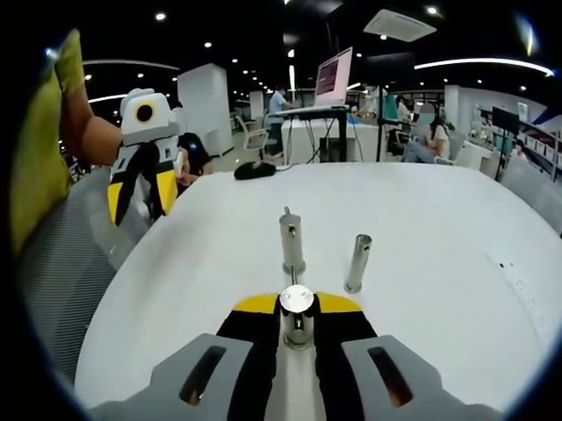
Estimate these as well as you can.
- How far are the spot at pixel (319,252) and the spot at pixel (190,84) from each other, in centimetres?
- about 508.1 centimetres
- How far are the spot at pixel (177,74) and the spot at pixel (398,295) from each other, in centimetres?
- about 553.6 centimetres
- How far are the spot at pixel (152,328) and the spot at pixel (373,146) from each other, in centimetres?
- about 205.1 centimetres
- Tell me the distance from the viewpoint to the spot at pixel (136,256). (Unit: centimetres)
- about 21.7 centimetres
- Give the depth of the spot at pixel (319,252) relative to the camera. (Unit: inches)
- about 8.7 inches
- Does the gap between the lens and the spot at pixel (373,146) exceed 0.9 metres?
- yep
